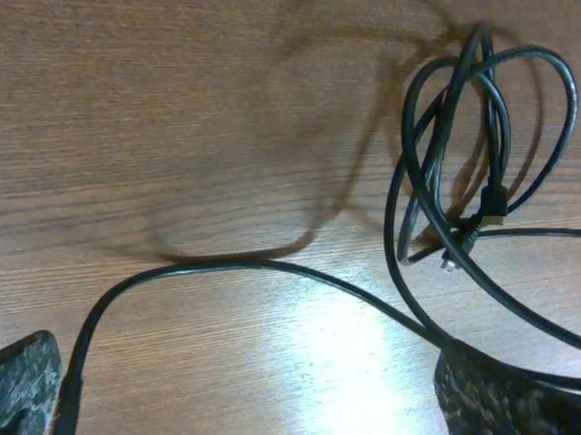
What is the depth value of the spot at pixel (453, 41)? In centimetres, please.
Approx. 24.4 centimetres.
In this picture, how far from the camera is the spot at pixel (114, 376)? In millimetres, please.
Approx. 225 millimetres.
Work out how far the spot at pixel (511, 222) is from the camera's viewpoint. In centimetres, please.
Approx. 31.4 centimetres.
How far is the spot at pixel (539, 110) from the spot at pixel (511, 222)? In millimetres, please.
Approx. 83 millimetres.
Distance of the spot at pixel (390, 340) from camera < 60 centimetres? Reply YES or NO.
YES.
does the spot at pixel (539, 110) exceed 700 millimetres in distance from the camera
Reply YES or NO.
NO.
